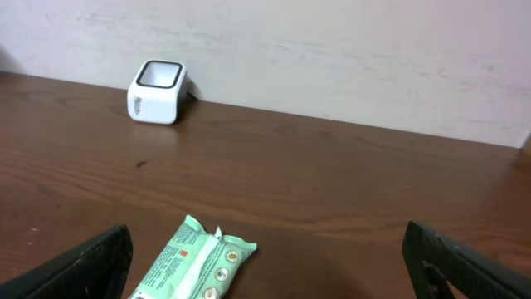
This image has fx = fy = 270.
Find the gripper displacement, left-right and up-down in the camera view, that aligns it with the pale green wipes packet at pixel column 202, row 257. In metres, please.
To point right at the pale green wipes packet at pixel column 202, row 257, I need to shift 0.055 m to the left and 0.116 m down.
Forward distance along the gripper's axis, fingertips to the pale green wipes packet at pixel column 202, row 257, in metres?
The fingertips would draw level with the pale green wipes packet at pixel column 202, row 257 after a forward move of 0.104 m.
